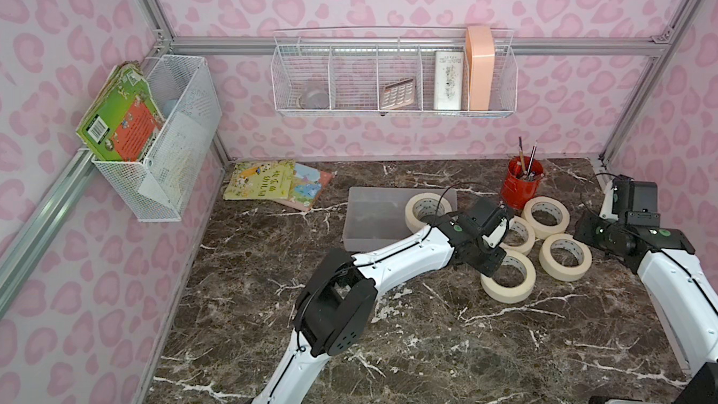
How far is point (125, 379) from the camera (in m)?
0.832
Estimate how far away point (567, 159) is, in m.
1.242
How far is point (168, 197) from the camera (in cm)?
76.4
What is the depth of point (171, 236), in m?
1.015
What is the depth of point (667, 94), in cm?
101.1
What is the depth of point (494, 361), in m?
0.851
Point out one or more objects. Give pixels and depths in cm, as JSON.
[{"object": "clear tape roll", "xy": [314, 94], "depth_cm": 95.1}, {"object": "green red book", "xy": [121, 121], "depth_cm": 73.2}, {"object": "small pink calculator", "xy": [395, 94], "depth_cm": 96.8}, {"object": "white patterned box", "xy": [448, 66], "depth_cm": 93.9}, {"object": "pink rectangular case", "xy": [480, 40], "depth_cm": 83.1}, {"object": "white paper sheet", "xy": [178, 137], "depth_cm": 87.8}]
